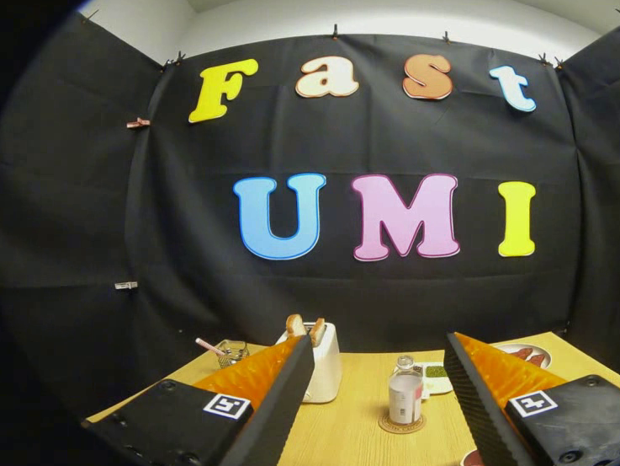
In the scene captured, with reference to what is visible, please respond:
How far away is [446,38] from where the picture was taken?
2.639ft

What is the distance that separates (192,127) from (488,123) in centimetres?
112.7

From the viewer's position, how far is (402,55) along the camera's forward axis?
827 millimetres

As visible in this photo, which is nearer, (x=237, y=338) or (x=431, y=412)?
(x=431, y=412)

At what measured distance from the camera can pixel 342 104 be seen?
33.64 inches

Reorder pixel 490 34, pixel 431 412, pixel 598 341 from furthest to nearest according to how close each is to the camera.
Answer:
pixel 490 34 > pixel 598 341 > pixel 431 412

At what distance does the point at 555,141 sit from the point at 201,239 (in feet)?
4.727

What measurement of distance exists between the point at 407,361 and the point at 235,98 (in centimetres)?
108.4

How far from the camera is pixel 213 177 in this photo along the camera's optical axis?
918 millimetres

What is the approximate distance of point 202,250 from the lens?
0.918m

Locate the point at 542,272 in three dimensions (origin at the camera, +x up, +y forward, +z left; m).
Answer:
(-0.183, 0.741, -0.837)

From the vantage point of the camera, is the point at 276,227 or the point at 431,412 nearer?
the point at 431,412

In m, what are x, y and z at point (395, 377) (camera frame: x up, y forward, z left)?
(-0.287, 0.397, -0.128)

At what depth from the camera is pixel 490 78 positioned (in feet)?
2.526

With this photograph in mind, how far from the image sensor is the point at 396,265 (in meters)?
0.819

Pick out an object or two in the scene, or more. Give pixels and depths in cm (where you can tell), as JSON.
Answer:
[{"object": "toaster", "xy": [324, 361], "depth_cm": 51.4}, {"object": "worktop", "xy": [352, 459]}, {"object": "small wire basket", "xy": [231, 351]}, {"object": "coaster", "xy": [402, 430], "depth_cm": 37.6}, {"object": "plate", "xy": [535, 351], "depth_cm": 50.7}, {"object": "small dish", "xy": [437, 382], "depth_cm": 51.7}]

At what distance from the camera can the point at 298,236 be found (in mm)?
866

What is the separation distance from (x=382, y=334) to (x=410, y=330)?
94 millimetres
